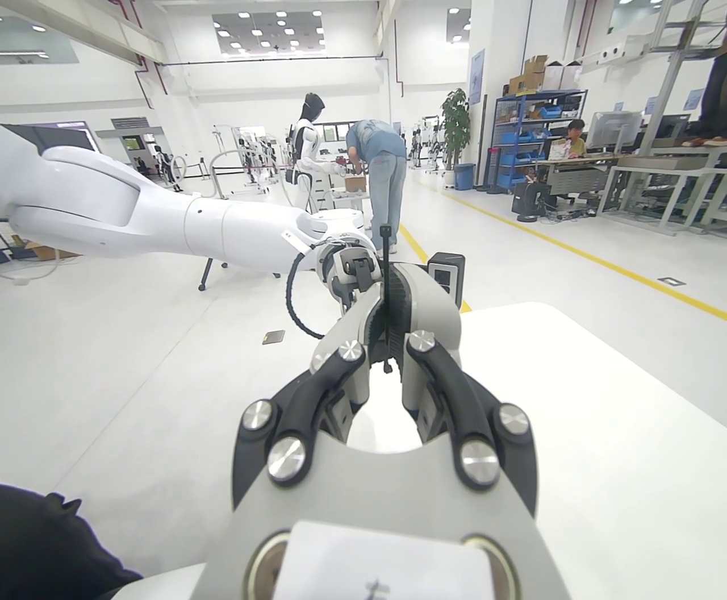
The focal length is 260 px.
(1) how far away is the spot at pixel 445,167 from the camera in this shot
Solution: 5.67 m
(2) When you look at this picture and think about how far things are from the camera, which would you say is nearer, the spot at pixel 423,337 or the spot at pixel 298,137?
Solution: the spot at pixel 423,337
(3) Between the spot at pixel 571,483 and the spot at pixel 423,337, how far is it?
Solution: 0.41 m
